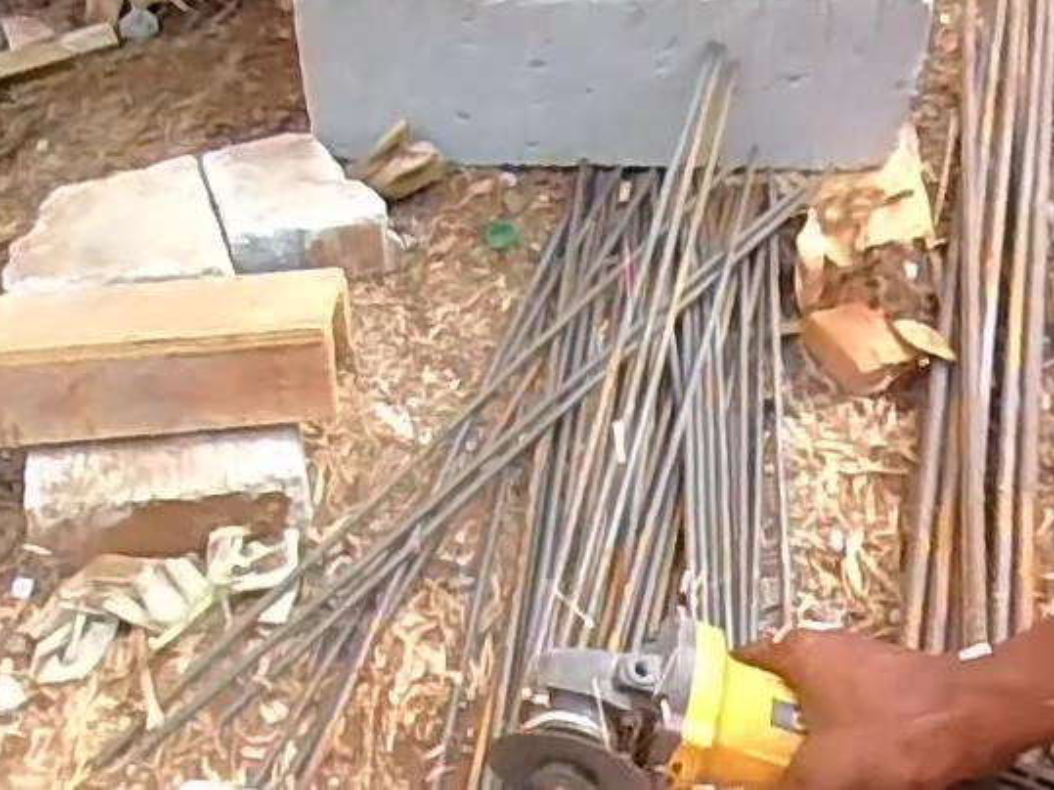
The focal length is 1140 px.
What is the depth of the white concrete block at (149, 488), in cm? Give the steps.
Edge pixels: (23, 509), (308, 482)
True size ≈ 21.2 cm
Size in the image = √((308 - 23)² + (509 - 482)²) = 286 px
Depth = focal length · true size / size in the image = 1140 · 21.2 / 286 = 84.5 cm
